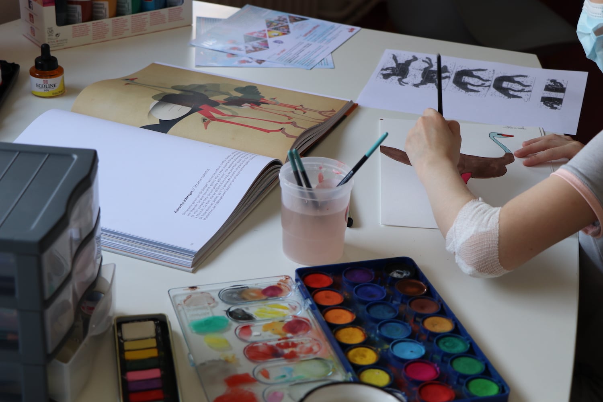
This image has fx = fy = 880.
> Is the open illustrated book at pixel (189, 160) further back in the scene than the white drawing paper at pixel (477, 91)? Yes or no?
no
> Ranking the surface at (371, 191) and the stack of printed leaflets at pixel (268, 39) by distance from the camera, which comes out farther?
the stack of printed leaflets at pixel (268, 39)
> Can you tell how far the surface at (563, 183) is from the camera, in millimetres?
~787 mm
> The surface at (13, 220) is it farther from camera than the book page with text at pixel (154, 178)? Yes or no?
no
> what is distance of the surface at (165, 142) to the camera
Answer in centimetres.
~87.9 cm
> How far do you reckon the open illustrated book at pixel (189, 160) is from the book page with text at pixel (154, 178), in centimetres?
~4.0 cm
